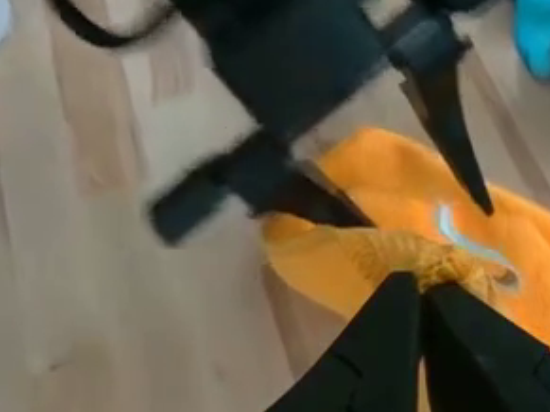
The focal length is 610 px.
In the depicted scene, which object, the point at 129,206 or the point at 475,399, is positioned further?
the point at 129,206

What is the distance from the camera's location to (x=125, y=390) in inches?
13.31

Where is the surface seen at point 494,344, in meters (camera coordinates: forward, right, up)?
(0.074, 0.027, -0.017)

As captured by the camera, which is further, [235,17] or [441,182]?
[441,182]

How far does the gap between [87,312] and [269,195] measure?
0.536ft

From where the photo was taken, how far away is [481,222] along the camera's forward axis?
312mm

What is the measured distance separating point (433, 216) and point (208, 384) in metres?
0.146

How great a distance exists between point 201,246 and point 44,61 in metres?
0.178

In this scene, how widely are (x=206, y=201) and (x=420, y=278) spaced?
152 mm

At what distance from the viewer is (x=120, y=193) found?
15.21 inches

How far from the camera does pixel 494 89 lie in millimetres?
372

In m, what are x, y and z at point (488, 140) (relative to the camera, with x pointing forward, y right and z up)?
(0.359, 0.129, 0.040)

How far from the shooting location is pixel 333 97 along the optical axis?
0.795 feet

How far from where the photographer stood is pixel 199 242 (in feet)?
1.198

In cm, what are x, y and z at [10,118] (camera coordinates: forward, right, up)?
(42.2, -16.6, 5.6)

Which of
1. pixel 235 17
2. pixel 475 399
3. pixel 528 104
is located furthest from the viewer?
pixel 528 104

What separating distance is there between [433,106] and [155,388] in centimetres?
20.6

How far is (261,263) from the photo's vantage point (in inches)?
13.91

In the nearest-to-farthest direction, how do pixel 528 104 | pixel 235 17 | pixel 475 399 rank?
pixel 475 399
pixel 235 17
pixel 528 104

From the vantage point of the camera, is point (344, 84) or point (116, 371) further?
point (116, 371)

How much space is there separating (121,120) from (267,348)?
0.575 feet

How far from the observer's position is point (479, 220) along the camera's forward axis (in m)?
0.312

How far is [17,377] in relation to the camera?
1.154ft
